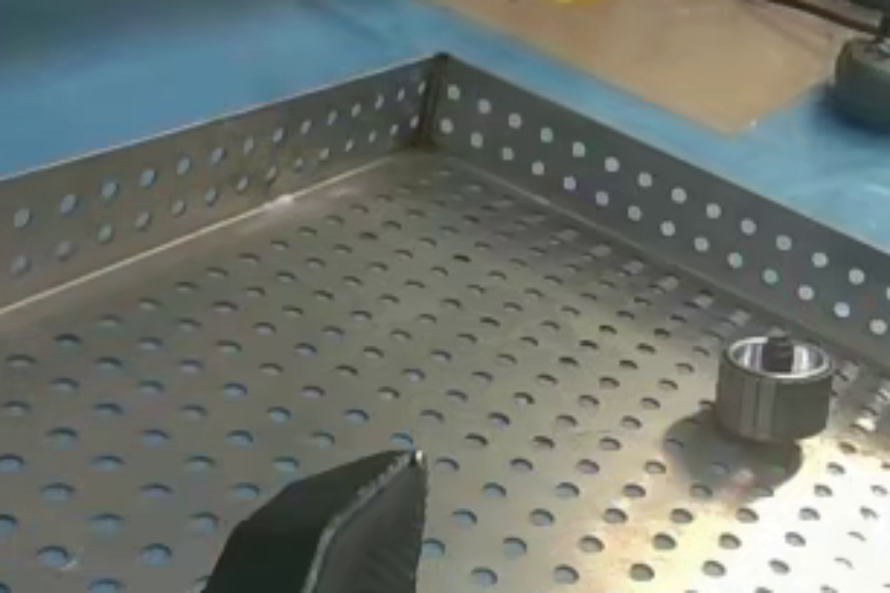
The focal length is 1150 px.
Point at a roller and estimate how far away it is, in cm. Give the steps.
Location: (772, 385)
Edge pixels: (716, 389), (833, 389)
Size in pixels = 833 − 716 = 117 px
Physical size ≈ 3.5 cm
Distance = focal length × physical size / size in pixels = 1150 × 3.5 / 117 = 34.4 cm
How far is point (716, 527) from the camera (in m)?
0.318
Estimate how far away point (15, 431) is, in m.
0.271
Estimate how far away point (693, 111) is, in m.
0.597
